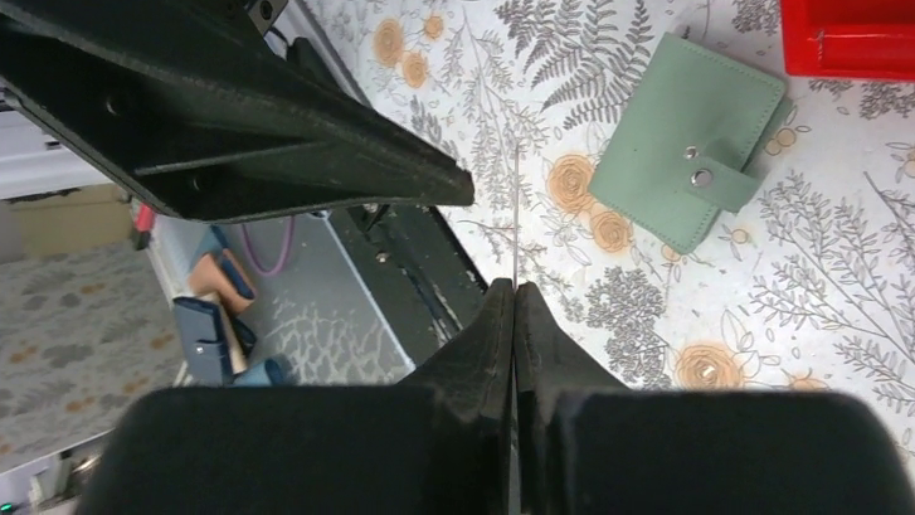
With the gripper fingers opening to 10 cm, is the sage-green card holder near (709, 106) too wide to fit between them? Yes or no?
No

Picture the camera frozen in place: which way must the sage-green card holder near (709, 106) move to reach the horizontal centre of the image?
Left

